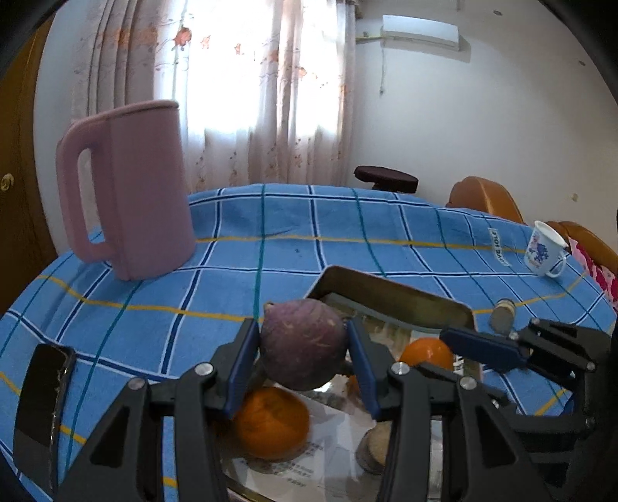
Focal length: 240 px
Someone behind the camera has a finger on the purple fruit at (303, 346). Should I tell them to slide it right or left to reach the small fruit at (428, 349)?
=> Right.
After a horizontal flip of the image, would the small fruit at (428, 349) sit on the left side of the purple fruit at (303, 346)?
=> Yes.
